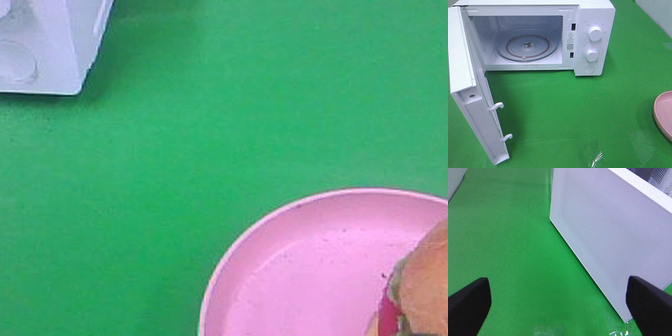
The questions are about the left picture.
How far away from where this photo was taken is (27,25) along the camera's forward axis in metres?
0.482

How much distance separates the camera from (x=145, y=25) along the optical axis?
60.8cm

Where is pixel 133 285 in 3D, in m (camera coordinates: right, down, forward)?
(-0.054, 0.070, 0.429)

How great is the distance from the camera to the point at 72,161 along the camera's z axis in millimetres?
500

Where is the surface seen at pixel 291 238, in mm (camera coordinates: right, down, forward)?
(40, 43, 440)

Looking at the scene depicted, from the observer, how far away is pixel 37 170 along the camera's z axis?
1.618 ft

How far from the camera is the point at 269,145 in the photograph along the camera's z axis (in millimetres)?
511

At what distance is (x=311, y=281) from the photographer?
0.428 m

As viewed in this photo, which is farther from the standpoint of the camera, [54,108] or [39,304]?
[54,108]

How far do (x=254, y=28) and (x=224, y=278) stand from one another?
266mm

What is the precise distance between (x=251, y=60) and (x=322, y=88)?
6.2 centimetres

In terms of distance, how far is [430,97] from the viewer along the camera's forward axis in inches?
21.60

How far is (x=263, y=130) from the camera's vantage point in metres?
0.522

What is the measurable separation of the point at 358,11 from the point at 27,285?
36.2 centimetres

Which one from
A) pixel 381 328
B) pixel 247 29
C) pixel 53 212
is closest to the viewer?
pixel 381 328

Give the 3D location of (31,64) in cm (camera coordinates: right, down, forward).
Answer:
(-13.4, -7.1, 50.4)

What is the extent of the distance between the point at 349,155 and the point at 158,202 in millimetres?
136

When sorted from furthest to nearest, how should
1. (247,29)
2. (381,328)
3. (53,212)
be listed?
(247,29) > (53,212) > (381,328)

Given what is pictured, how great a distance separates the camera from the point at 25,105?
1.766ft

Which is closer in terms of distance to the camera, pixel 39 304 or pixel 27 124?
pixel 39 304

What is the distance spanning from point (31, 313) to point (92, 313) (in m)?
0.035

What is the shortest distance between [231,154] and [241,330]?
143 mm

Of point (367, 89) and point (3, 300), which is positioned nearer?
point (3, 300)
